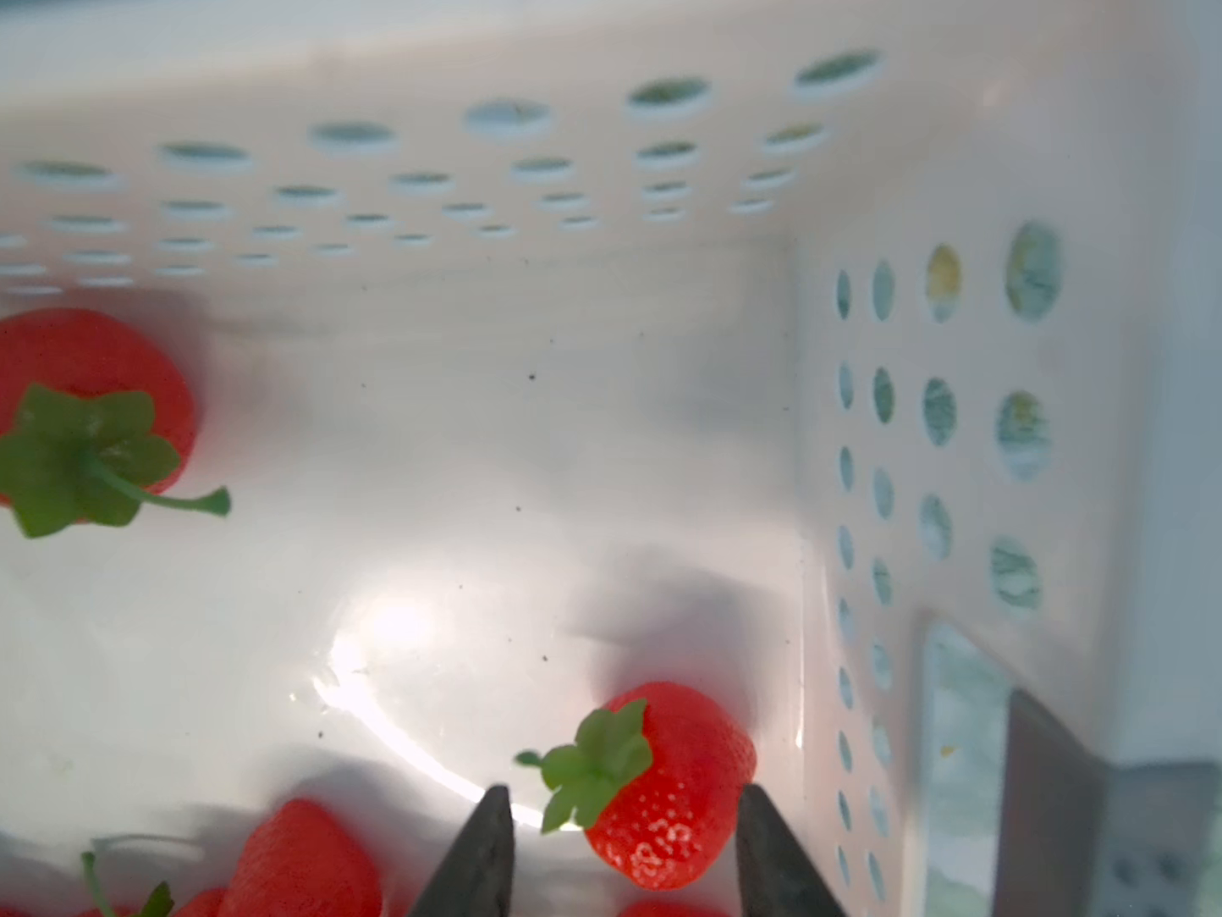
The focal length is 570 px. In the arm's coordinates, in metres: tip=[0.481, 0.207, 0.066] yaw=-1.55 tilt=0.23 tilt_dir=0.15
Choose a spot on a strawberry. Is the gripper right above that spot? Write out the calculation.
Strawberry: pixel (647, 782)
Going straight down, the gripper lands at: (607, 718)
Error right in the image ≈ 0.009 m
Error up in the image ≈ -0.011 m
Image right, in the arm's axes = (cos(yaw), sin(yaw)) = (cos(-1.55), sin(-1.55)) = (0.021, -1.000)
Image up, in the arm's axes = (-sin(yaw), cos(yaw)) = (1.000, 0.021)
Move = error right × image right + error up × image up = 0.009 × (0.021, -1.000) + (-0.011) × (1.000, 0.021) = (-0.011, -0.009) m
Target = tip + move = (0.481, 0.207) + (-0.011, -0.009) = (0.470, 0.198) m
Length of the move = √((-0.011)² + (-0.009)²) = 0.014 m
Lined up (within 0.02 m)? 0.014 < 0.02, so yes
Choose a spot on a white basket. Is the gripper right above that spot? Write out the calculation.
White basket: pixel (529, 433)
Going straight down, the gripper lands at: (607, 718)
Error right in the image ≈ -0.019 m
Error up in the image ≈ 0.054 m
Image right, in the arm's axes = (cos(yaw), sin(yaw)) = (cos(-1.55), sin(-1.55)) = (0.021, -1.000)
Image up, in the arm's axes = (-sin(yaw), cos(yaw)) = (1.000, 0.021)
Move = error right × image right + error up × image up = -0.019 × (0.021, -1.000) + 0.054 × (1.000, 0.021) = (0.054, 0.020) m
Target = tip + move = (0.481, 0.207) + (0.054, 0.020) = (0.535, 0.227) m
Length of the move = √(0.054² + 0.020²) = 0.058 m
Lined up (within 0.02 m)? 0.058 ≥ 0.02, so no
